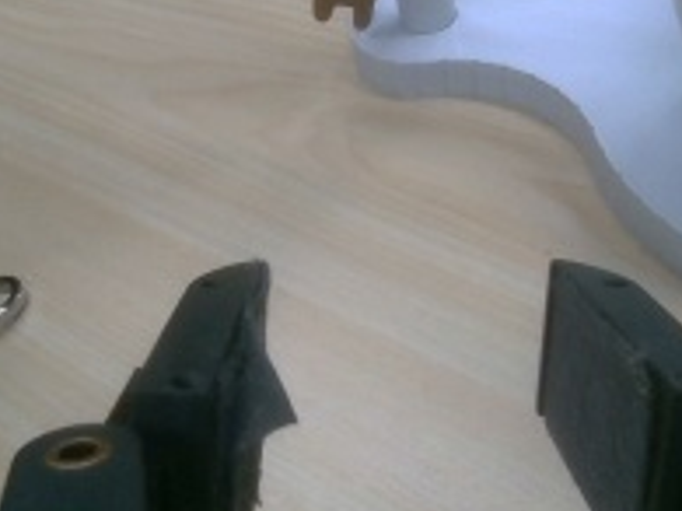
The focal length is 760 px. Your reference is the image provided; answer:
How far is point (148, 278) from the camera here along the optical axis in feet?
0.811

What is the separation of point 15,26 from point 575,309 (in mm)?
345

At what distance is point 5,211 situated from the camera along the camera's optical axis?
0.282m

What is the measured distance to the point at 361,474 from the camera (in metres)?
0.191

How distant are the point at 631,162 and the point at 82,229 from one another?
0.596ft

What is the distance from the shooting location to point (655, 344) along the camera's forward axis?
0.261 ft

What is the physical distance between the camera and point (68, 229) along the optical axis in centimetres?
26.9

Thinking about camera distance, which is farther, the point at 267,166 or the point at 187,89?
the point at 187,89

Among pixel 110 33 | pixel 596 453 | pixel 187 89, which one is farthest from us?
pixel 110 33

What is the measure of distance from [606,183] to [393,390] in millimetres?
87

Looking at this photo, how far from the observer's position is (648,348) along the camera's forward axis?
7.9 cm

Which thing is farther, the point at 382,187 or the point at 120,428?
the point at 382,187

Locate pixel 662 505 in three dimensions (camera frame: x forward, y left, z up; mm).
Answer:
(74, -32, -25)

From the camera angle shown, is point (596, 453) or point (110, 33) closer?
point (596, 453)

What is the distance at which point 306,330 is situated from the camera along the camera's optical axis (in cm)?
22.1

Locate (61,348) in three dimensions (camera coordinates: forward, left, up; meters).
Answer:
(0.237, 0.088, -0.029)

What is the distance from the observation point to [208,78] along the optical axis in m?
0.305

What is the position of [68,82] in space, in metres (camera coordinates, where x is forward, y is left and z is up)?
(0.325, 0.116, 0.074)

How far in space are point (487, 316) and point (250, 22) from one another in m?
0.179

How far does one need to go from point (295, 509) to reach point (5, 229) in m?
0.159

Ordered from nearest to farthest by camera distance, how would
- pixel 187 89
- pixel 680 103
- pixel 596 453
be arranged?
pixel 596 453 < pixel 680 103 < pixel 187 89

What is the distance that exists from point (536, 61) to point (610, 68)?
0.023 metres

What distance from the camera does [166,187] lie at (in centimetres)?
27.2
